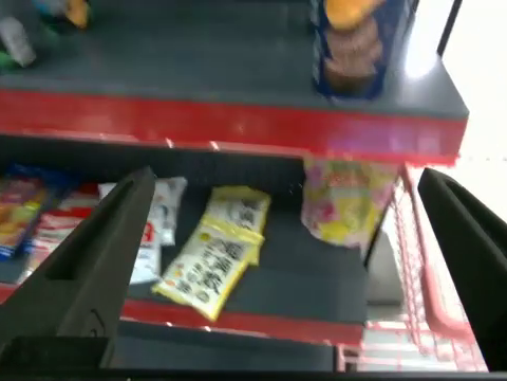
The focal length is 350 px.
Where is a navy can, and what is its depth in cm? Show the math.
Pixel: (357, 22)
Endpoints: (314, 49), (392, 49)
Apparent span = 392 - 314 = 78 px
True span ≈ 6.0 cm
Distance from the camera = focal length * true span / apparent span = 350 * 6.0 / 78 = 26.9 cm
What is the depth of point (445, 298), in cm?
39.9
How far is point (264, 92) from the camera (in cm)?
30.5
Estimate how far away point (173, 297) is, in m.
0.619
